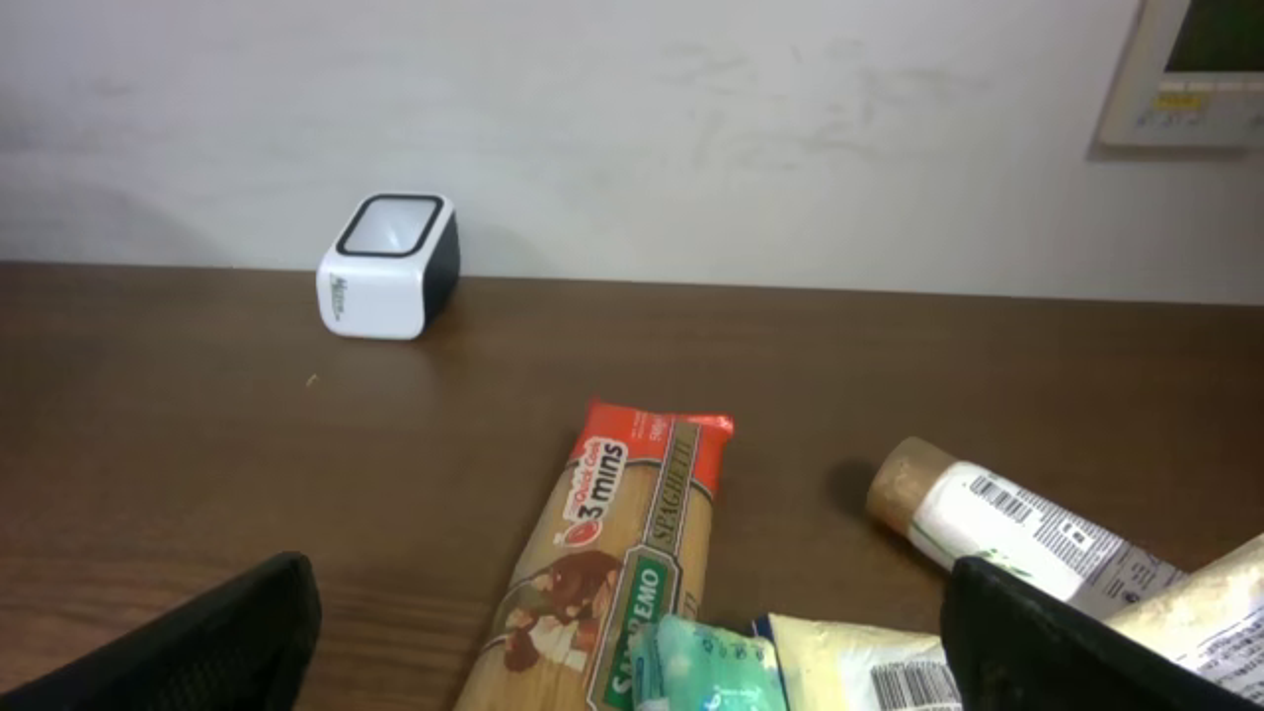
Give your best guess for how wide the scanner near (388, 265) is. In inches, please. Answer: 4.6 inches
